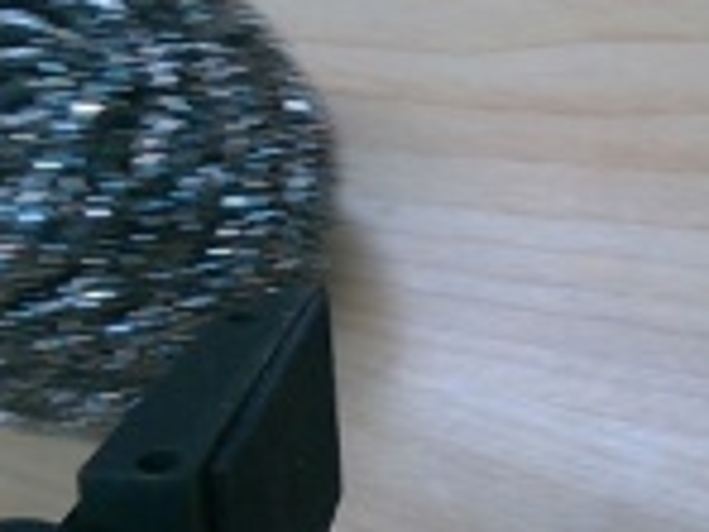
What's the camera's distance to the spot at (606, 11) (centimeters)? About 18.4 cm.
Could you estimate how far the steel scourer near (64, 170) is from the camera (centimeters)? The depth is 12.7 cm.
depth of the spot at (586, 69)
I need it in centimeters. It's 17.9 cm away.
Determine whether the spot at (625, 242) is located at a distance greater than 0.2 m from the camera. No
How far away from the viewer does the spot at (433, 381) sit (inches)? About 6.0 in from the camera.
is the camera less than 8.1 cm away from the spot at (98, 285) No
